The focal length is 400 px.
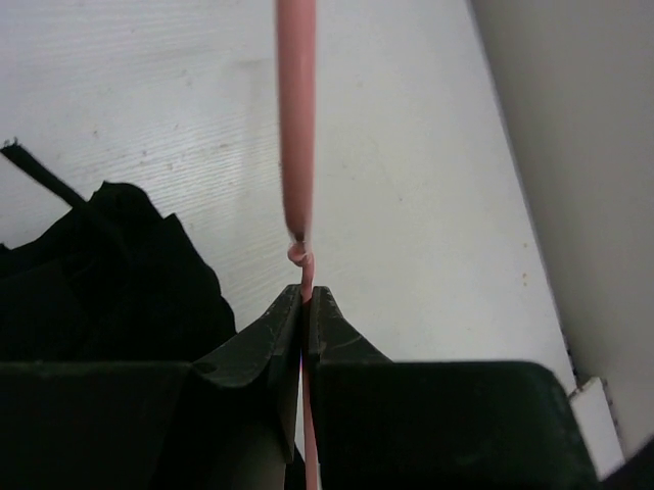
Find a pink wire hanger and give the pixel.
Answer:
(297, 123)

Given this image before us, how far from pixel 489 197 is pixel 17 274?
1.380 ft

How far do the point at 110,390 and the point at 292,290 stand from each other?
0.103 metres

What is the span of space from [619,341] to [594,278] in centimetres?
8.7

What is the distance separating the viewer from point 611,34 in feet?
1.264

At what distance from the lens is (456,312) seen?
408 mm

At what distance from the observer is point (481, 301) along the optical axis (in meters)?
0.427

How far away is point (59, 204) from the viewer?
0.819 ft

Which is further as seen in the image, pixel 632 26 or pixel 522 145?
pixel 522 145

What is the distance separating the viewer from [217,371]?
0.071 metres

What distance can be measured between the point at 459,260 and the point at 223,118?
0.266 metres

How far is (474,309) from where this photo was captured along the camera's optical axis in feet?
1.383

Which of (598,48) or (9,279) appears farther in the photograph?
(598,48)

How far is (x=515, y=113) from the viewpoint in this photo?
47.8 centimetres

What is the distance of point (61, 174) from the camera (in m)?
0.251

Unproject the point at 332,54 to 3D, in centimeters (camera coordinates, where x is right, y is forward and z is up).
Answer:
(0.2, 35.2, 17.4)

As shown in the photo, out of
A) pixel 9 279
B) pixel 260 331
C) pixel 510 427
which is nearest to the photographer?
pixel 510 427

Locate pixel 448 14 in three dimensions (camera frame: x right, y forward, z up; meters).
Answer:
(0.127, 0.426, 0.254)
